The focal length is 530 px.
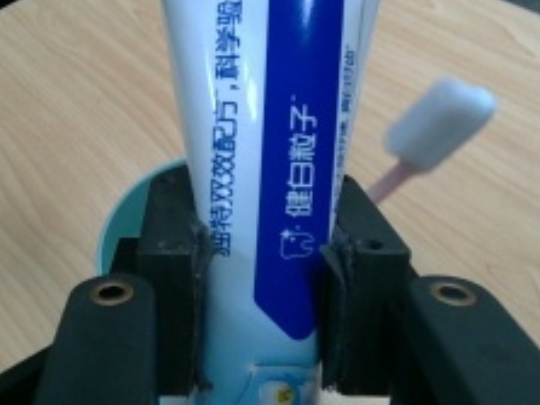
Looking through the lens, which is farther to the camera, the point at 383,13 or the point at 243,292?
the point at 383,13

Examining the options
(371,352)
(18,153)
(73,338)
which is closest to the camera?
(73,338)

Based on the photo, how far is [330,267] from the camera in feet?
0.265

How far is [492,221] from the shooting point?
0.310 m

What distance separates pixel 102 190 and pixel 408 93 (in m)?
0.216

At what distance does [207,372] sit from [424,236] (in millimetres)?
240

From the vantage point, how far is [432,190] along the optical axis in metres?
0.324

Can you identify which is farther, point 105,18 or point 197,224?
point 105,18

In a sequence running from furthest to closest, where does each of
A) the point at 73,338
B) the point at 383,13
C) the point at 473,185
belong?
the point at 383,13 → the point at 473,185 → the point at 73,338

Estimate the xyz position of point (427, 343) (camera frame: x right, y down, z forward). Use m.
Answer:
(0.019, 0.017, 0.068)

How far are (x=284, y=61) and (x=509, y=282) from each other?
25.3 cm

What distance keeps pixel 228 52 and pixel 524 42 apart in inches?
15.25

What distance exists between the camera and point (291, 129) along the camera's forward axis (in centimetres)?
7.7

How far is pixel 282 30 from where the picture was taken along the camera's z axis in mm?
73

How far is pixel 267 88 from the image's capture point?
7.5 cm

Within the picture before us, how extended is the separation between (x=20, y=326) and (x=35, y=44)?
257 millimetres

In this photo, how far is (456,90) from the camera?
0.463 ft

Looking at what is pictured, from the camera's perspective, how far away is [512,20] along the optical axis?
41.5 cm

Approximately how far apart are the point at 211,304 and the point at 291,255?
0.015 m

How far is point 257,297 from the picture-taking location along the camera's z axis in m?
0.081

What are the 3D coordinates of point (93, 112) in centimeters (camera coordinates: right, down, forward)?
(-13.0, -6.6, 37.1)

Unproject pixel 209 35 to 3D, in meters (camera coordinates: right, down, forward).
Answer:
(-0.009, -0.024, 0.074)

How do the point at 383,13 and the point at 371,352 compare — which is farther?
the point at 383,13
